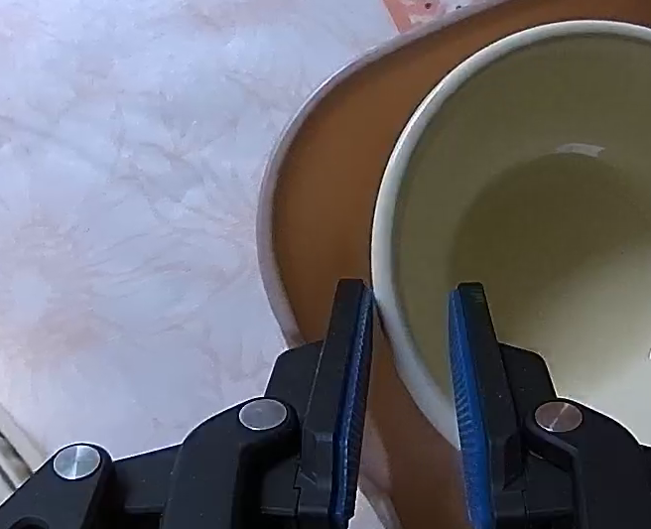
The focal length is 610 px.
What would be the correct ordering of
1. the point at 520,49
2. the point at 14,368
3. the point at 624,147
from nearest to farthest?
the point at 520,49 < the point at 624,147 < the point at 14,368

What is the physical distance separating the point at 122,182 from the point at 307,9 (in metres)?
0.088

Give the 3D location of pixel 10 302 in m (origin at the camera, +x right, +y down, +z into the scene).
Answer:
(-0.111, 0.018, 0.196)

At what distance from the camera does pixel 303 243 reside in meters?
0.128

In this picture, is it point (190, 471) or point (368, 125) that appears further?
point (368, 125)

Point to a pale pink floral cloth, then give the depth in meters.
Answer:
[94,233], 0.197 meters

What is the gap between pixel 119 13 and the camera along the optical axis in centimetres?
20.5

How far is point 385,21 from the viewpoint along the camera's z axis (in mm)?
199

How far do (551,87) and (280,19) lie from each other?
0.110m

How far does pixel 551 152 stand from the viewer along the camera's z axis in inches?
5.64

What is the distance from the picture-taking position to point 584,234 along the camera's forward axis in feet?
0.490

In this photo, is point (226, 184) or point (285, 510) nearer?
point (285, 510)

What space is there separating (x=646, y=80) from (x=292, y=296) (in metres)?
0.094

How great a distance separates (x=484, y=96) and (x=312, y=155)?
39mm

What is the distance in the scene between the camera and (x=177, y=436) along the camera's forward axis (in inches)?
7.42

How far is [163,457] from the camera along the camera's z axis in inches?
3.30

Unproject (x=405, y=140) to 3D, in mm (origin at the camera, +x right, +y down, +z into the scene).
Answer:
(16, -24, 118)

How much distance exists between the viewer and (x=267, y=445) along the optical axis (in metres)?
0.080

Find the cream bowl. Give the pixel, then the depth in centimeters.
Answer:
(610, 213), 14.7 centimeters
